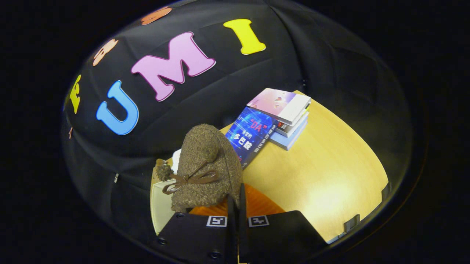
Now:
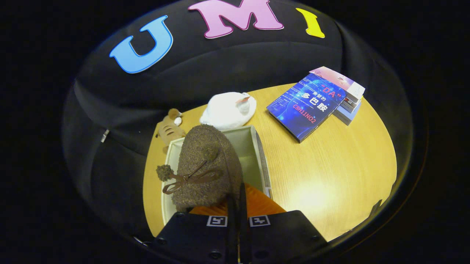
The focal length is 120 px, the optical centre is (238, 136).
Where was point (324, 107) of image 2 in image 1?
[249, 145]
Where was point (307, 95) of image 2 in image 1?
[238, 136]
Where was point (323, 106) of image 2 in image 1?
[248, 145]
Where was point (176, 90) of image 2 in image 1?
[157, 143]
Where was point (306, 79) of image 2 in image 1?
[239, 117]
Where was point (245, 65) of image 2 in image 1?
[197, 116]
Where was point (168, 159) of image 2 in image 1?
[152, 195]
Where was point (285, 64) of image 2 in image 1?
[230, 103]
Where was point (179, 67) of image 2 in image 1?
[151, 128]
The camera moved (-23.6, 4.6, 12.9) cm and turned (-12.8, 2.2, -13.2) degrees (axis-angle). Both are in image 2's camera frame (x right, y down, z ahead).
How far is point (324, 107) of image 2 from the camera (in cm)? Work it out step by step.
In image 1: (249, 145)
Lens distortion: too large to triangulate
Depth by eye ≈ 28.9 cm
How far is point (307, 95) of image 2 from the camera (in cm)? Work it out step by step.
In image 1: (238, 136)
Lens distortion: too large to triangulate
Depth by eye ≈ 33.1 cm
